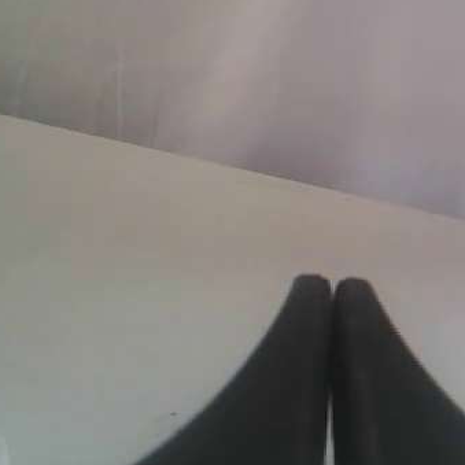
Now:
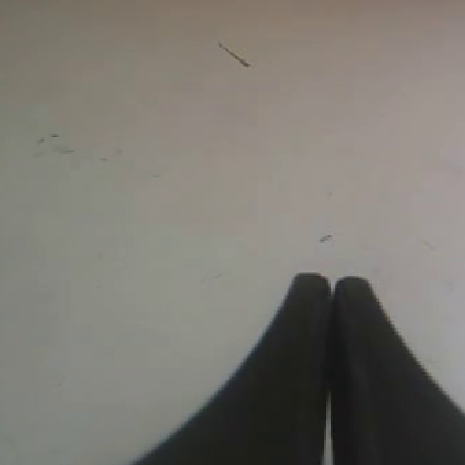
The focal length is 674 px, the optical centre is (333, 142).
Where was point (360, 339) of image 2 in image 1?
on the gripper
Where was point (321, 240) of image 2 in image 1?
out of view
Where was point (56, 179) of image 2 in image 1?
hidden
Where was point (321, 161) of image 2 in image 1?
hidden
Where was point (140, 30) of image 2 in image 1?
[253, 298]
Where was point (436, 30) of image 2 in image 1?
out of view
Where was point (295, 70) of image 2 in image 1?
hidden
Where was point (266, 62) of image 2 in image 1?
hidden
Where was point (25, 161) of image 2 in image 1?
[140, 431]
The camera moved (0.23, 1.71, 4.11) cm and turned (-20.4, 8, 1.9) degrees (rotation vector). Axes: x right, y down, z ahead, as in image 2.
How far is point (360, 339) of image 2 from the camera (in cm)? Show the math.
Same point in image 1: it moves with the camera, so can't triangulate
Depth ≈ 9.3 cm
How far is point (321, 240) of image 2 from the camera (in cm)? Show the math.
Same point in image 1: out of view, so can't triangulate
Depth ≈ 37.2 cm
